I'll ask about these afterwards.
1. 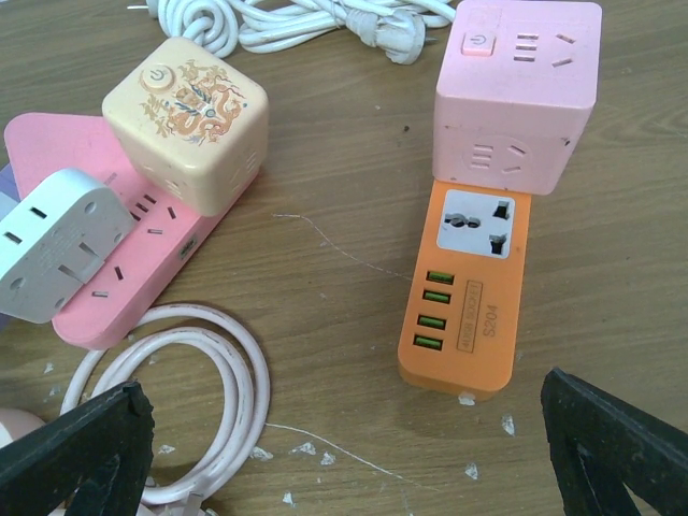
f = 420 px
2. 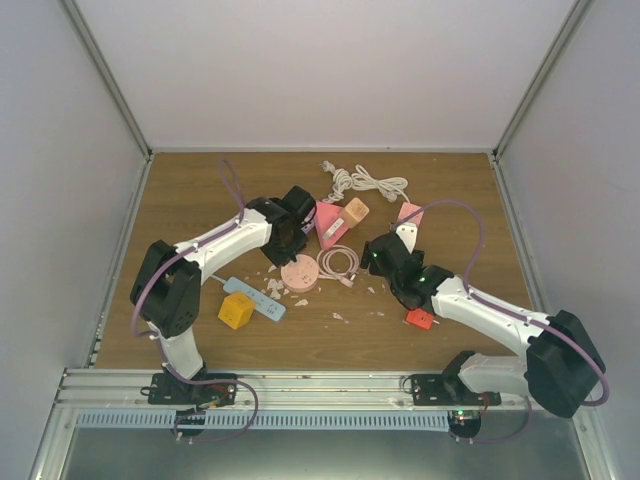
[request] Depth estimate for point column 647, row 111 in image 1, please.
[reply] about 25.1 centimeters
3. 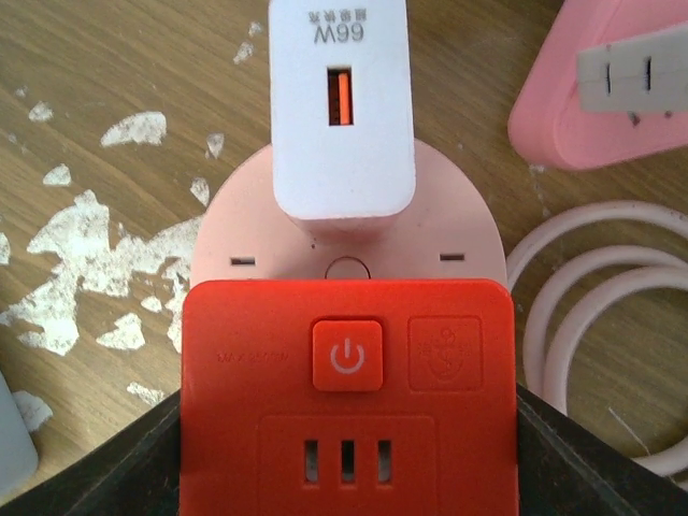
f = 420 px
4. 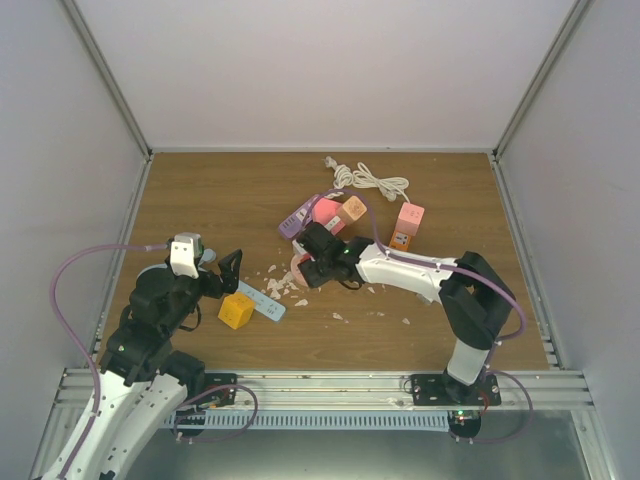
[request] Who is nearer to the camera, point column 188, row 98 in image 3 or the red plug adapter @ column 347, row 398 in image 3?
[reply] the red plug adapter @ column 347, row 398 in image 3
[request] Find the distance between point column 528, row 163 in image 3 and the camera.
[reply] about 16.4 centimeters
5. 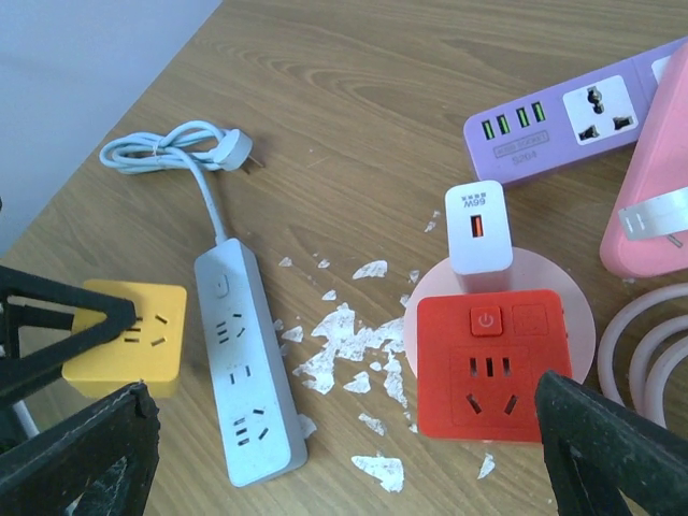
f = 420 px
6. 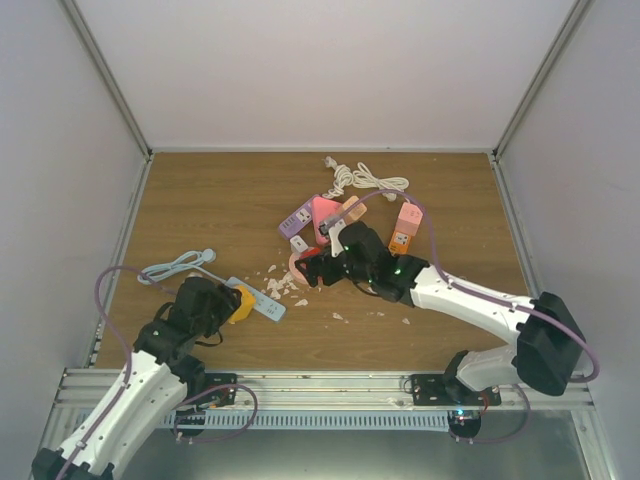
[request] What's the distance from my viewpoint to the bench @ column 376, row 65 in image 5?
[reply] about 39.1 centimeters
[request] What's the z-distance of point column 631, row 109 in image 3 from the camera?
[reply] about 10.0 centimeters
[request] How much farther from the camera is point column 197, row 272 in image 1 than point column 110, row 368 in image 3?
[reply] 9.4 centimeters
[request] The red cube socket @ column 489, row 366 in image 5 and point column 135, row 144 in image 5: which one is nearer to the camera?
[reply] the red cube socket @ column 489, row 366 in image 5
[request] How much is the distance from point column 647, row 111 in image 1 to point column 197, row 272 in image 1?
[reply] about 28.9 centimeters
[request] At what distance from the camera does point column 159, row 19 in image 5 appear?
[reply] about 54.4 centimeters
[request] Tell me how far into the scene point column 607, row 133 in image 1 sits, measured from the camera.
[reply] about 24.9 centimeters
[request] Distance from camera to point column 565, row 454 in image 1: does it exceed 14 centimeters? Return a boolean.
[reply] false
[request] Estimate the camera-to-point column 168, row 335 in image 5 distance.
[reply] about 24.5 centimeters
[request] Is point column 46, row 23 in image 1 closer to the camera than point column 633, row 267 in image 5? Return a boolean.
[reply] false
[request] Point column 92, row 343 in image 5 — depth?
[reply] about 22.3 centimeters
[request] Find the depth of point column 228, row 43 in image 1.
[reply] about 31.0 centimeters
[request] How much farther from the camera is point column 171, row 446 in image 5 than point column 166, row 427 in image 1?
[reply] 8.6 centimeters
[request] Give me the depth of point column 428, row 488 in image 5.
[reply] about 23.5 centimeters
